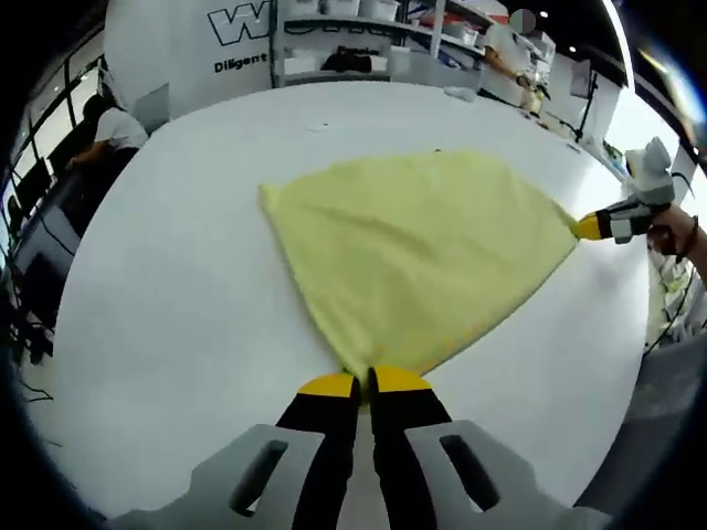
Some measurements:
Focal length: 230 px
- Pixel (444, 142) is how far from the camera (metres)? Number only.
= 0.338
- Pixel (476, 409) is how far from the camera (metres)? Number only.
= 0.109
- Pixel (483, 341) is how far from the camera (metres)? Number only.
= 0.135
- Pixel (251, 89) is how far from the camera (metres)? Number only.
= 1.661
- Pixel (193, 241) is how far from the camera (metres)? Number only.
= 0.178
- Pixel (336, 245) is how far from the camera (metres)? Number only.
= 0.171
